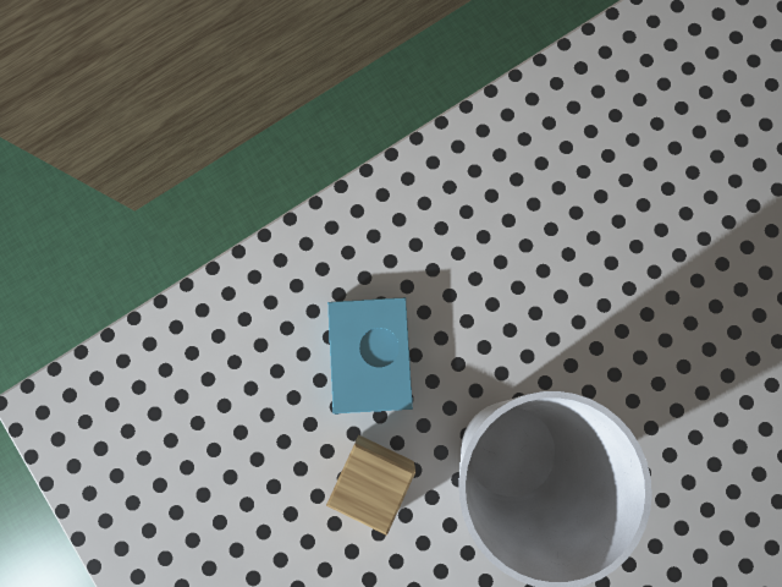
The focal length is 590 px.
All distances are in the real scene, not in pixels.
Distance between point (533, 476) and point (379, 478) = 4in
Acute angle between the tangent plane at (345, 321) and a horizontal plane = 0 degrees
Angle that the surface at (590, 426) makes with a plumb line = 7 degrees
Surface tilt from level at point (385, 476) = 0 degrees
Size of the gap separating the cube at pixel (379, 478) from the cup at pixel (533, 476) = 1in
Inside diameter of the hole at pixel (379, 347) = 1in
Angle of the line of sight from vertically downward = 6 degrees
